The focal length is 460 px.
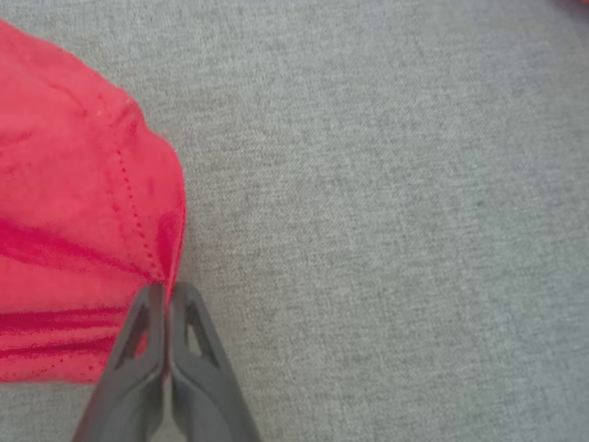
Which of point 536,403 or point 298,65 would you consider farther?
point 298,65

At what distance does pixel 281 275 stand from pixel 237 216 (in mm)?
23

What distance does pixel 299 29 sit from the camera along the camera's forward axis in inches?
6.89

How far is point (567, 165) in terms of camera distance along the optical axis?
167 mm

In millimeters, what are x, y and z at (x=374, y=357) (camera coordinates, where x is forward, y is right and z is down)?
(132, 22, 38)

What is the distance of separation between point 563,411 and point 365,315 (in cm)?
5.7

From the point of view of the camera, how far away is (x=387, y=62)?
0.17 metres

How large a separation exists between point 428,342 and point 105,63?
0.451ft

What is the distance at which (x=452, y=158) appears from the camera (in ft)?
0.53

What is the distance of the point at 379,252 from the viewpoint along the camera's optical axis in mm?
145

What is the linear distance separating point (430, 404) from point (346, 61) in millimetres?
113

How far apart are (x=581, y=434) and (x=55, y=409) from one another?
0.14m

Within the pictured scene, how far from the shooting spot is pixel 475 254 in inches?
5.89

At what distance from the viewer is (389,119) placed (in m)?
0.16

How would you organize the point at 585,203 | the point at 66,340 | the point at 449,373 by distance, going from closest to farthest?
the point at 66,340, the point at 449,373, the point at 585,203

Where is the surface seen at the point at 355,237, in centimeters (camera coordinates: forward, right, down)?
(14.6, 1.8, 0.5)

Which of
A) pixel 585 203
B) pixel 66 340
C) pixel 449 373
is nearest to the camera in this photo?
pixel 66 340

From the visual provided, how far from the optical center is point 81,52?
15.8 centimetres

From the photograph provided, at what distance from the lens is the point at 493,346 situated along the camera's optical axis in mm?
139

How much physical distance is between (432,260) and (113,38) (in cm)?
13.0

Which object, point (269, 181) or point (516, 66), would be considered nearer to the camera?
point (269, 181)

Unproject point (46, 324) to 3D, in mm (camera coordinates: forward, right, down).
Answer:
(110, -66, 27)

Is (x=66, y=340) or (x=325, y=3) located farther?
(x=325, y=3)
